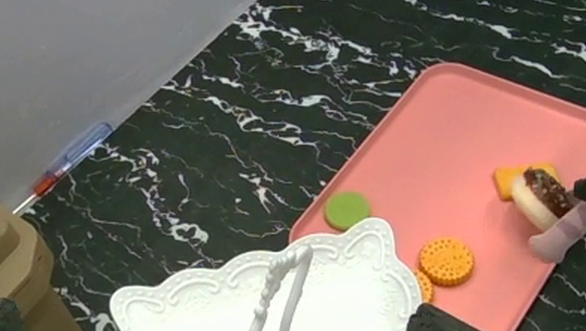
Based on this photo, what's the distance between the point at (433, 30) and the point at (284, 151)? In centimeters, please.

25 cm

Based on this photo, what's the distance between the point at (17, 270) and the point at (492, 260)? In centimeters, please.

41 cm

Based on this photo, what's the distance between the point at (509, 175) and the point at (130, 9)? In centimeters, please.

45 cm

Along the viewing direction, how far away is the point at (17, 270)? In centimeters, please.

43 cm

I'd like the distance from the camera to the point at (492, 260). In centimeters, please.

61 cm

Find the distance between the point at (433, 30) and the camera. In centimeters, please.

82 cm

